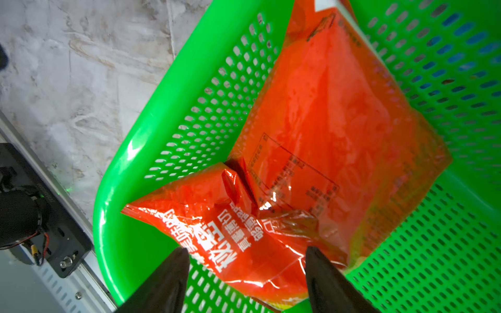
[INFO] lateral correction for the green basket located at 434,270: right
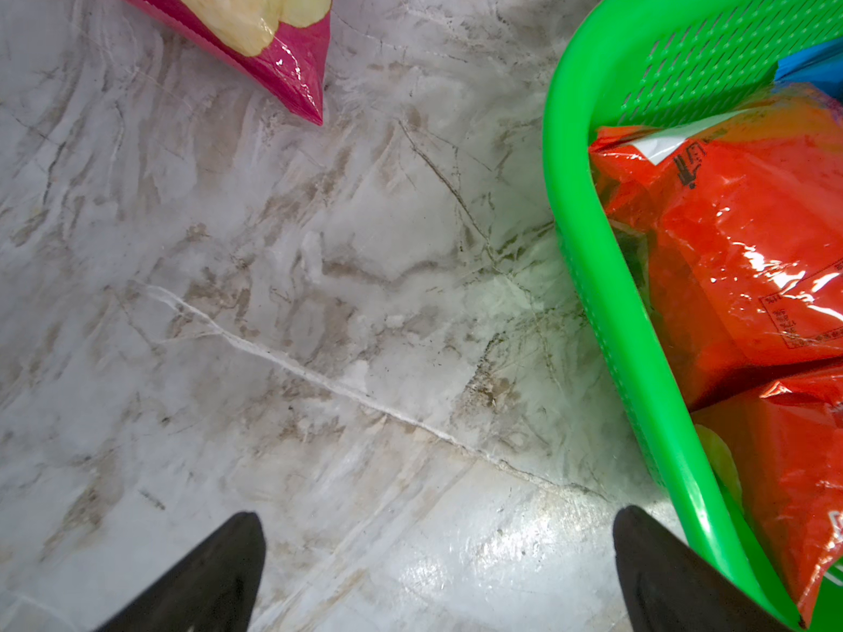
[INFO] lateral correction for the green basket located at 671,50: right
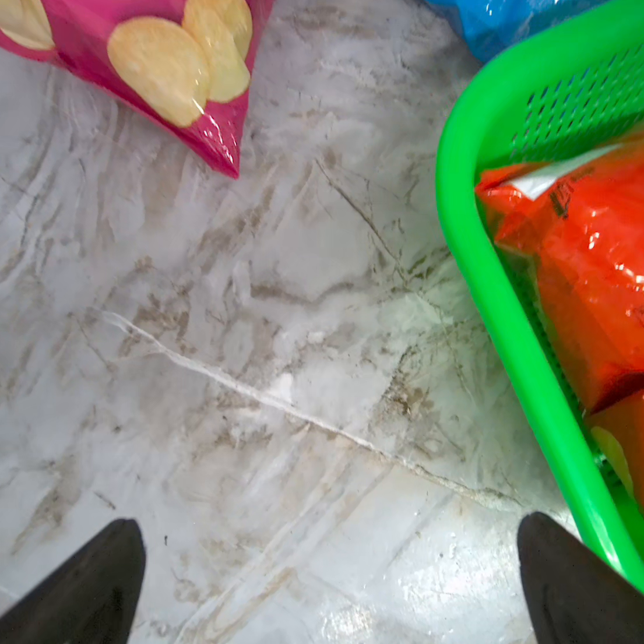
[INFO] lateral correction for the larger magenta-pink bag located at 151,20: left
